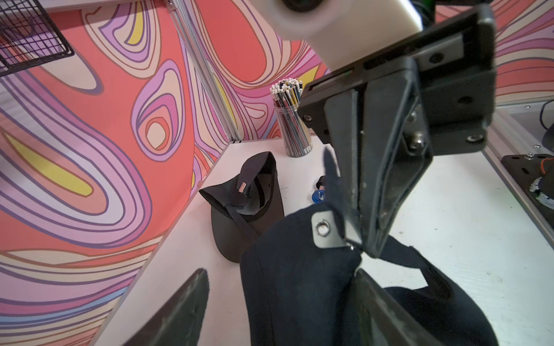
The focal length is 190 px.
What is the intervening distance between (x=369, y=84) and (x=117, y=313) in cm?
55.3

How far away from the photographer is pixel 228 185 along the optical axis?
513 millimetres

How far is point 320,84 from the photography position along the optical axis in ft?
0.448

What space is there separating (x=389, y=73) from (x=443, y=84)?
2.9 centimetres

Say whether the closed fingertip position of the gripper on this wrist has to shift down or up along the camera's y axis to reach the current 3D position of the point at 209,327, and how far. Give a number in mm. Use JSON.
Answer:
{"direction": "down", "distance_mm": 194}

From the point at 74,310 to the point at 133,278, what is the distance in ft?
0.330

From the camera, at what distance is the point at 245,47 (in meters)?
0.589

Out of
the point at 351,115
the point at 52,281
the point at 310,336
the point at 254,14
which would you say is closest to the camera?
the point at 310,336

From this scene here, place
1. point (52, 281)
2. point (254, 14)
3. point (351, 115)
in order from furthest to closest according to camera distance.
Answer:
1. point (254, 14)
2. point (52, 281)
3. point (351, 115)

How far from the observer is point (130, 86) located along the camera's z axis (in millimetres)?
463

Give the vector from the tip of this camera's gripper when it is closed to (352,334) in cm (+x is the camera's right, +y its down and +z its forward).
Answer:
(3.2, 1.6, -1.1)

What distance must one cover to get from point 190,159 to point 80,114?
275mm

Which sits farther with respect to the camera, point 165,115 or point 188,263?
point 165,115

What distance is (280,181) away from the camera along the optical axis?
1.717ft

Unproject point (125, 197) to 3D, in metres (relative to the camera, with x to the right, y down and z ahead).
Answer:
(-0.350, 0.060, 0.444)

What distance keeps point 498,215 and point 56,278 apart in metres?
0.761

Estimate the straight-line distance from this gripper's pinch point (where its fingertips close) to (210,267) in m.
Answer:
0.361

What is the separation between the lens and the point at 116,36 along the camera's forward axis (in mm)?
436

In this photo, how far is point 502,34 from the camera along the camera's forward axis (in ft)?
1.406

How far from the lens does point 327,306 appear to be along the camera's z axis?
85 millimetres

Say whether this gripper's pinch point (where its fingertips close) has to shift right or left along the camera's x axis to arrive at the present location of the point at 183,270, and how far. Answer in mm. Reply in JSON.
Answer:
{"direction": "left", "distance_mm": 200}

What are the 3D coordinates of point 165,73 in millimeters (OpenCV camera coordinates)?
(-319, -255, 547)

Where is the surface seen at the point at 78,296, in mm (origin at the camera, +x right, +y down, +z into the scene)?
(-375, 223, 364)

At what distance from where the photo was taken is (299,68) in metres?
0.583

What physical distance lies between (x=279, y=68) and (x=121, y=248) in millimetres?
603

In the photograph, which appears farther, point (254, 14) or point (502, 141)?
point (254, 14)

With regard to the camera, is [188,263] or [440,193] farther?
[188,263]
